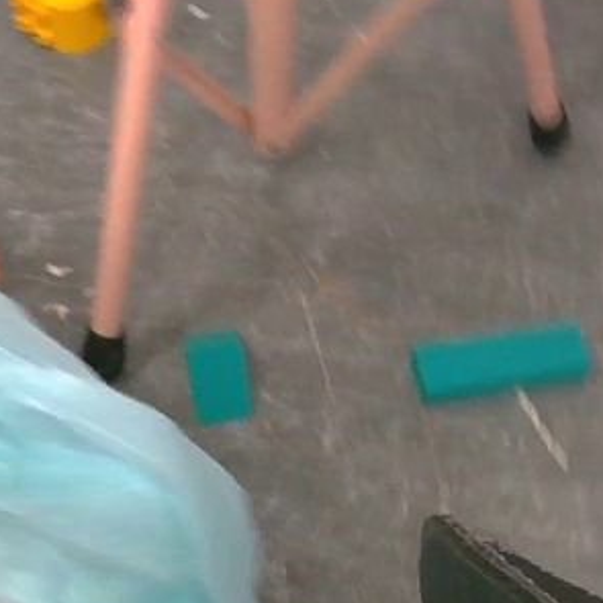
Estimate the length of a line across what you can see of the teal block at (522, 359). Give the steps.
Physical span ≈ 7.8 cm
Edge pixels: (415, 375), (589, 350)
Span in the image = √((589 − 415)² + (375 − 350)²) = 176 px
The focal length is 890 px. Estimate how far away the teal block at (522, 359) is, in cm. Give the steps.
Depth = focal length × physical span / span in the image = 890 × 7.8 / 176 = 39.4 cm
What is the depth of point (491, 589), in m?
0.113
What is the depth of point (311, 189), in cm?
45.6
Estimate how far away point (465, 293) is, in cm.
42.1
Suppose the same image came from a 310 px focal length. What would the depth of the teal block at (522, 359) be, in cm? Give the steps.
Depth = focal length × physical span / span in the image = 310 × 7.8 / 176 = 13.7 cm
